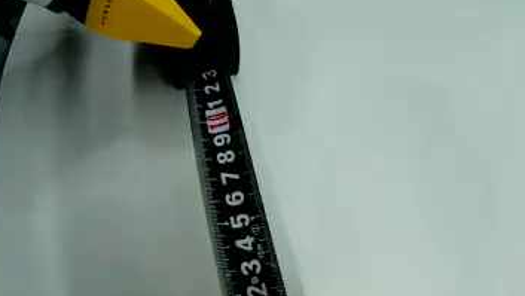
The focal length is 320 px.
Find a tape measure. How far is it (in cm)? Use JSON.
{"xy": [243, 243], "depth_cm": 11.6}
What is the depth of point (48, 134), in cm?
16.6
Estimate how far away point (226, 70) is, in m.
0.151
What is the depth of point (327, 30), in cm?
17.3
